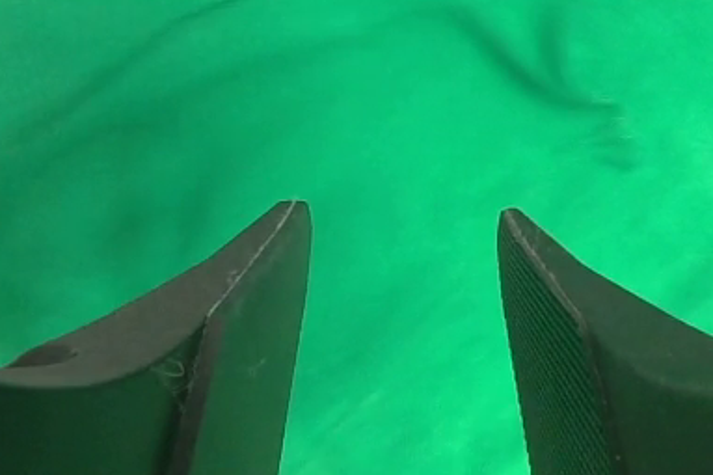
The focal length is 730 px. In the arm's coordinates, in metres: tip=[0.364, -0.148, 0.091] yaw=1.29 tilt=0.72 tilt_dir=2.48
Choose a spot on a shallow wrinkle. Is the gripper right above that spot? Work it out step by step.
Shallow wrinkle: pixel (550, 60)
Going straight down, the gripper lands at: (323, 140)
Gap right in the picture ≈ 0.074 m
Gap up in the picture ≈ 0.021 m
Picture right, in the arm's axes = (cos(yaw), sin(yaw)) = (cos(1.29), sin(1.29)) = (0.277, 0.961)
Picture up, in the arm's axes = (-sin(yaw), cos(yaw)) = (-0.961, 0.277)
Move = gap right × picture right + gap up × picture up = 0.074 × (0.277, 0.961) + 0.021 × (-0.961, 0.277) = (0.000, 0.077) m
Goal = tip + move = (0.364, -0.148) + (0.000, 0.077) = (0.364, -0.071) m
Distance to move = √(0.000² + 0.077²) = 0.077 m
Lined up (within 0.02 m)? 0.077 ≥ 0.02, so no
